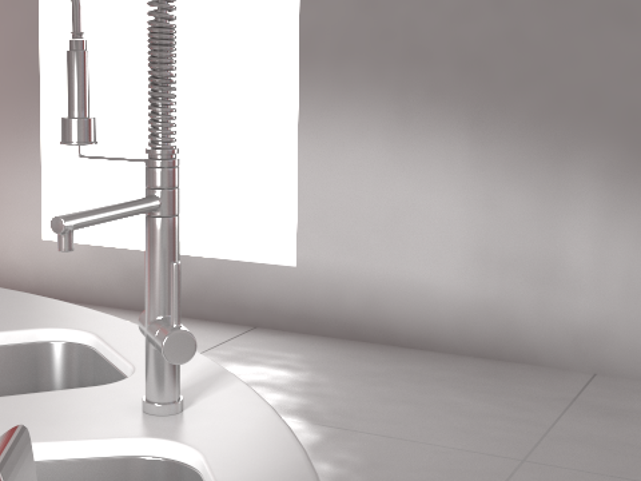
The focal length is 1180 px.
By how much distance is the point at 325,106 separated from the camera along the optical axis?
5112 millimetres

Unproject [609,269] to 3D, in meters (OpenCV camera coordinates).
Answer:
(1.11, 0.11, 4.73)

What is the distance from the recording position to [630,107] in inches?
181

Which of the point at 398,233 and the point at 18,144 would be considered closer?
the point at 398,233

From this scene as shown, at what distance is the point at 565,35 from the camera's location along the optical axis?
4.66 metres

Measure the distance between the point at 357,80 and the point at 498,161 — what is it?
0.69m

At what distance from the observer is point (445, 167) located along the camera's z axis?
494 centimetres

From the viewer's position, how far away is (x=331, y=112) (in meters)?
5.10

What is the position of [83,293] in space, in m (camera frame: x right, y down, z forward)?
(-1.17, 0.26, 5.78)

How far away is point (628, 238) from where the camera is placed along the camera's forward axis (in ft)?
15.4

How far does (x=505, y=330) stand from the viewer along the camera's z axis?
16.2 ft

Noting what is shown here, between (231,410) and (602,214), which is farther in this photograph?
(602,214)

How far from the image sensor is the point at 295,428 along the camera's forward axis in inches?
160

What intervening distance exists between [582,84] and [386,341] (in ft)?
4.46

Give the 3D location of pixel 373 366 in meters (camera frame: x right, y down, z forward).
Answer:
(0.21, 0.50, 4.83)

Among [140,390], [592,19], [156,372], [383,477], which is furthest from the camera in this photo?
[592,19]

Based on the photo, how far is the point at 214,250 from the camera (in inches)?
222

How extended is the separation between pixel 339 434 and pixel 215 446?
2760 mm

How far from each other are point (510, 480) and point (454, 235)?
1.50 m

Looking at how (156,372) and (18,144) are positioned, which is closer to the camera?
(156,372)

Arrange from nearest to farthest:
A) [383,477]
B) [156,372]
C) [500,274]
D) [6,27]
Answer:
[156,372] → [383,477] → [500,274] → [6,27]

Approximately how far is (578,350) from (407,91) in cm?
125

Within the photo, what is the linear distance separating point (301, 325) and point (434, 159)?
3.20ft
